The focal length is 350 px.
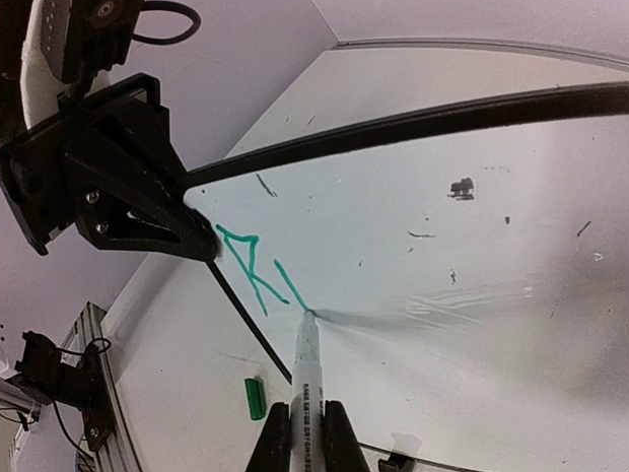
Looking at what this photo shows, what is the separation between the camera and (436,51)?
0.450 m

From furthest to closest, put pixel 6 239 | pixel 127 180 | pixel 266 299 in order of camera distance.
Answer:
pixel 6 239 > pixel 266 299 > pixel 127 180

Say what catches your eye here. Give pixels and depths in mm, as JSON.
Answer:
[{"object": "marker", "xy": [305, 369], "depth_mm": 106}]

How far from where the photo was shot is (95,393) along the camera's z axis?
424 mm

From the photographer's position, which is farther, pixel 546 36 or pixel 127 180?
pixel 546 36

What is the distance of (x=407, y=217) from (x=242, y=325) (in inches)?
12.28

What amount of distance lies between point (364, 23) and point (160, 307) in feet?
2.027

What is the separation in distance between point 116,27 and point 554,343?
0.633 ft

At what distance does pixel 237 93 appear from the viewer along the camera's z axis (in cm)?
61.1

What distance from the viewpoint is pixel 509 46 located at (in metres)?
0.396

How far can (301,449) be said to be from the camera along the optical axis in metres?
0.078

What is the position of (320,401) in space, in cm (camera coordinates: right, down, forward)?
(0.2, 4.9, 9.6)

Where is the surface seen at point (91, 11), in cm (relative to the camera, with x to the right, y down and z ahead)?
(-7.7, -7.8, 8.7)

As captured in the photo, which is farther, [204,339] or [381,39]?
[381,39]

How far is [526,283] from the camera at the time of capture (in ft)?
0.279

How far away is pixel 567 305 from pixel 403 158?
6.4cm

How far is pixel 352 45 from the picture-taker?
2.083 feet

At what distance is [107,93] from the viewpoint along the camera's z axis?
0.489 ft
